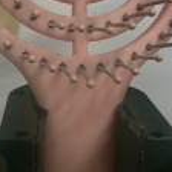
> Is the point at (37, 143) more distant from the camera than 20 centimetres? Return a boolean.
false
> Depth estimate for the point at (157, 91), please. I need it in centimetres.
about 30.3 centimetres
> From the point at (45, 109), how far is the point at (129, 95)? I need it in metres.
about 0.026 metres
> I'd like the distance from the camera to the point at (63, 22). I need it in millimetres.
about 81 millimetres
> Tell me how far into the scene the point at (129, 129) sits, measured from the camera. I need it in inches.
about 3.3 inches
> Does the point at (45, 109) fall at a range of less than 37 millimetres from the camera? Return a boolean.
false
